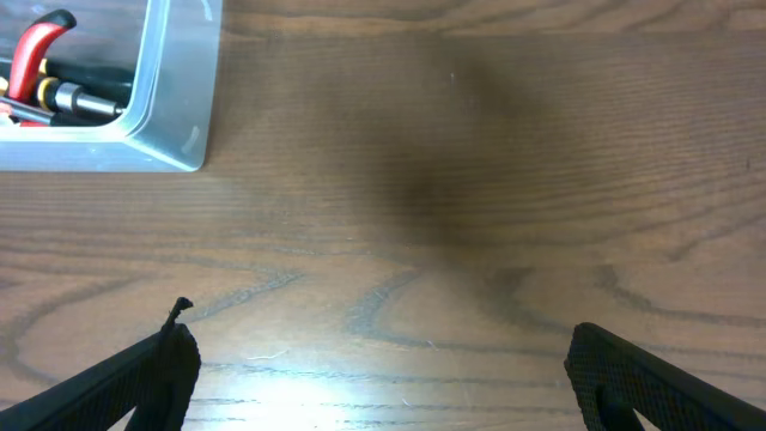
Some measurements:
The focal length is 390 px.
The approach-axis offset between the TCP and the container at 163,31 is 6.1 inches.
In the eye-in-hand camera, the up/down gap between the gripper's aim and the container at 163,31 is 2.9 inches up.
Aligning the TCP with the container at 163,31 requires a shift to the left.
